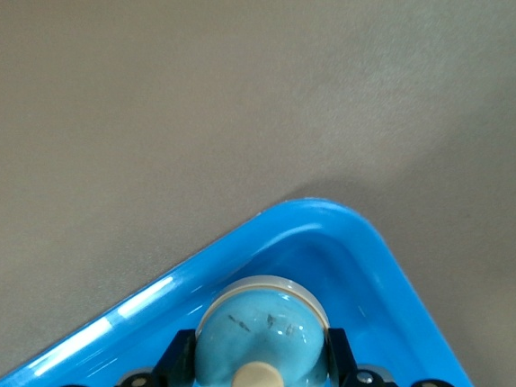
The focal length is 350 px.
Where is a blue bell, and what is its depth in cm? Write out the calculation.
Pixel: (256, 346)
Edges: (195, 353), (324, 353)
Size in the image = 324 - 195 = 129 px
Real size ≈ 5.1 cm
Distance from the camera = focal length · real size / size in the image = 350 · 5.1 / 129 = 13.8 cm
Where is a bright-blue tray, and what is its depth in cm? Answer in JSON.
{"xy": [377, 247], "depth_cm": 14.9}
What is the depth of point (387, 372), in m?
0.155
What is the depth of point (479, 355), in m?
0.186
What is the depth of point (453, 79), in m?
0.173
